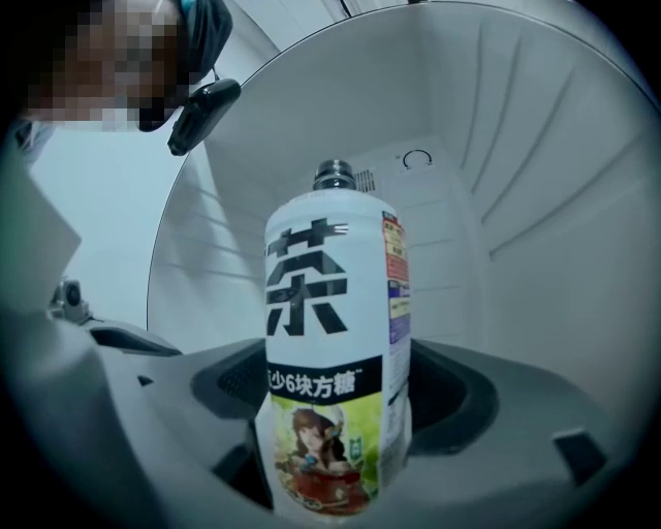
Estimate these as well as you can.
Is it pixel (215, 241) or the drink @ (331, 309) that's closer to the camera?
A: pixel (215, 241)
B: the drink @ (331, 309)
B
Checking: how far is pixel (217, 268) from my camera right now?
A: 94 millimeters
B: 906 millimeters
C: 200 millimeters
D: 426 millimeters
C
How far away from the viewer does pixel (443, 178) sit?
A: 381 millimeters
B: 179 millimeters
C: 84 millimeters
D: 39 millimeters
B
